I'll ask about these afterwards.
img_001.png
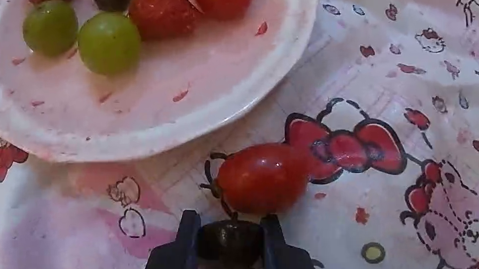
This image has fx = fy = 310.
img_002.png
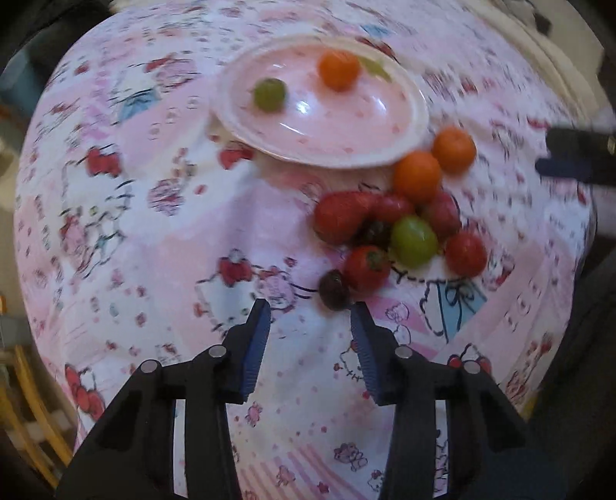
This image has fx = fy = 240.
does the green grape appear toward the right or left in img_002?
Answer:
Right.
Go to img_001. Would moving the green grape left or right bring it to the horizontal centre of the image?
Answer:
Right.
